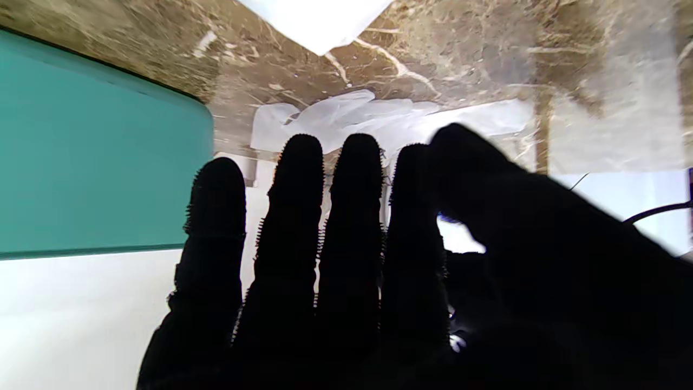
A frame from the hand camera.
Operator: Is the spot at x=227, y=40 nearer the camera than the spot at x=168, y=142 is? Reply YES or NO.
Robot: YES
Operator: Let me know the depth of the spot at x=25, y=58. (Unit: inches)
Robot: About 8 inches.
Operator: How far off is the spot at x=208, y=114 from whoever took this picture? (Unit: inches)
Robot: I'd estimate 12 inches.
